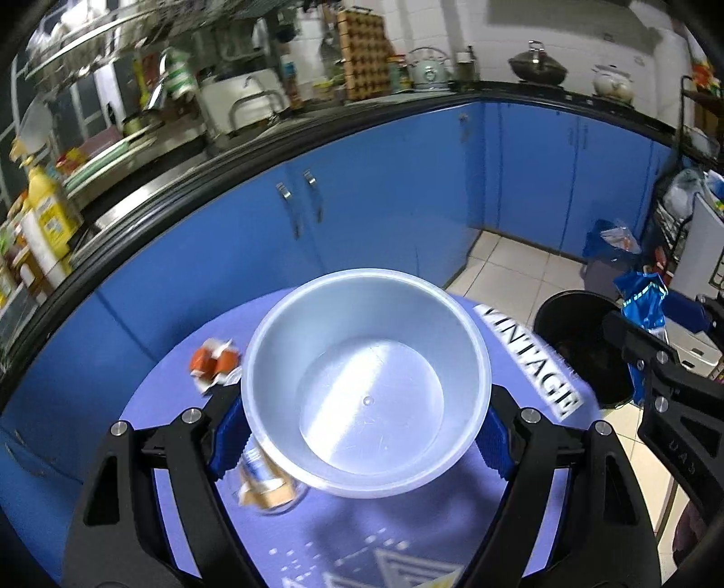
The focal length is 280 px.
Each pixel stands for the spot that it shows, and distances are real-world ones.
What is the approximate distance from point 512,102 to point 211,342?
1.35m

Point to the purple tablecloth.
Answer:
(407, 534)

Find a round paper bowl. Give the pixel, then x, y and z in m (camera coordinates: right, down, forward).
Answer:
(367, 385), at (0.002, 0.040, 0.113)

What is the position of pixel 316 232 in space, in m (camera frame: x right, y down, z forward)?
(-0.090, -0.116, 0.539)

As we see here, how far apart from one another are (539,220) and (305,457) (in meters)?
1.47

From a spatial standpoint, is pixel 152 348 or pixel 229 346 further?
pixel 152 348

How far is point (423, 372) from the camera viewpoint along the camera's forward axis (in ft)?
0.37

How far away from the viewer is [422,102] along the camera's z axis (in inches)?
25.78

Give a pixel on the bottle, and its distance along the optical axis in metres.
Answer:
(267, 484), 0.187 metres

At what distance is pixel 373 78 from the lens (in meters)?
0.96

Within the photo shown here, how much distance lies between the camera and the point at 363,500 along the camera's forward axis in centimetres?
17.7

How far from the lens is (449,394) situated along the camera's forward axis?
101mm

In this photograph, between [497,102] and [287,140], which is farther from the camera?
[497,102]

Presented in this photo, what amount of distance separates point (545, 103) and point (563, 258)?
2.572 ft

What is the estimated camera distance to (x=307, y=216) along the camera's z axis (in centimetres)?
50.8

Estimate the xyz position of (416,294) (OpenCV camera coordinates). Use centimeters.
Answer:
(2.2, 0.1, 11.0)

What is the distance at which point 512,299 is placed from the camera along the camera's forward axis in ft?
3.48

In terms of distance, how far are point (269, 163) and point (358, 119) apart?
239mm

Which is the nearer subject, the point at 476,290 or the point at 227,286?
the point at 227,286

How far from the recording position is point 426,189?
2.628 feet

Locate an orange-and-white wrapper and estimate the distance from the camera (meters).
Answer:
(213, 362), 0.285 meters
